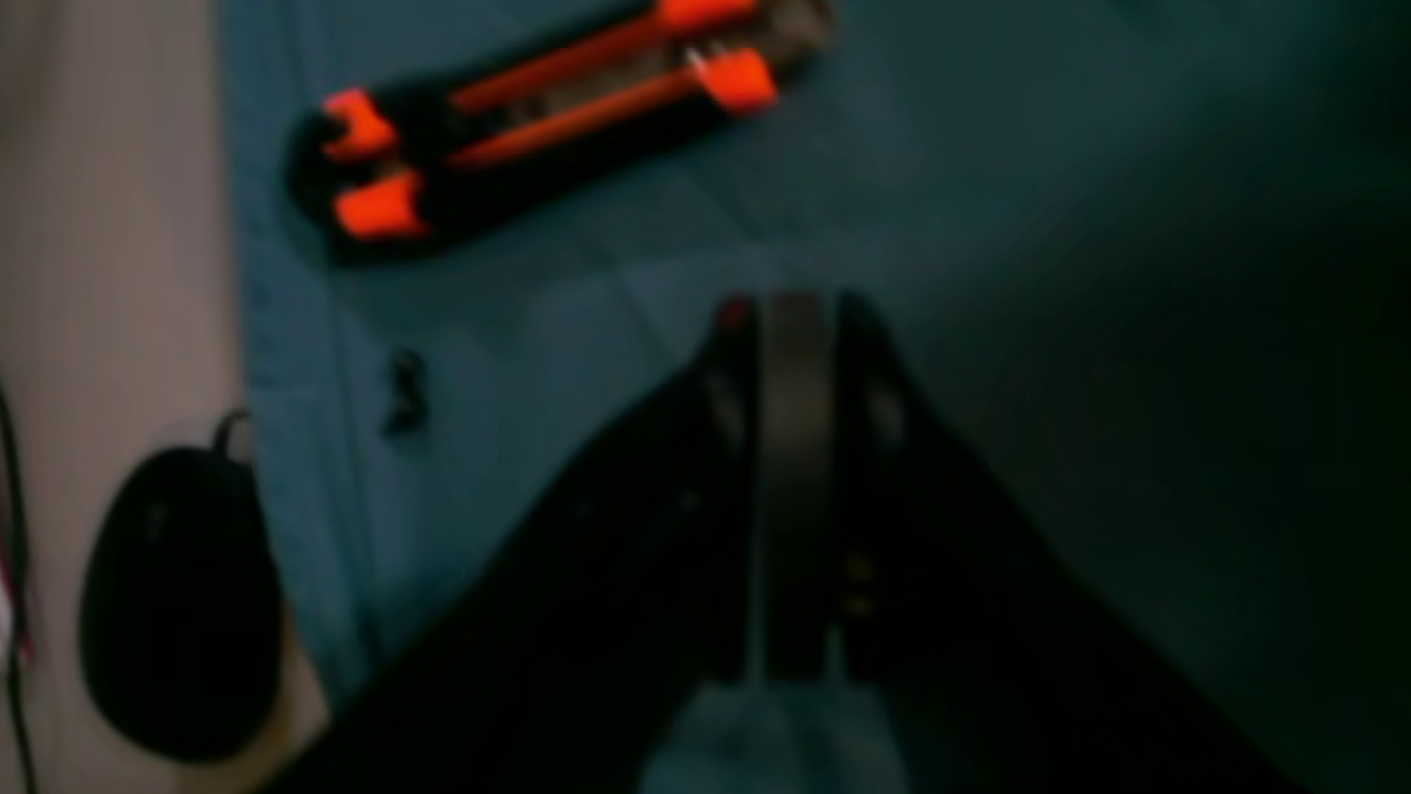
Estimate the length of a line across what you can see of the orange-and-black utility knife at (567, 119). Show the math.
Real size ≈ 3.4 cm
Edges: (540, 40), (588, 179)
Size in pixels = √((588 − 540)² + (179 − 40)²) = 147 px
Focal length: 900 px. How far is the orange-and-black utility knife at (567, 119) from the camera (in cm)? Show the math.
Distance from the camera = focal length × real size ÷ size in pixels = 900 × 3.4 ÷ 147 = 20.8 cm
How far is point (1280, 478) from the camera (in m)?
0.168
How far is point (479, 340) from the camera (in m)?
0.248
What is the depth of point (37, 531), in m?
0.350
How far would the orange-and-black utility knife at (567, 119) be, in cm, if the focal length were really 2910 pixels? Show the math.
Distance from the camera = focal length × real size ÷ size in pixels = 2910 × 3.4 ÷ 147 = 67.3 cm
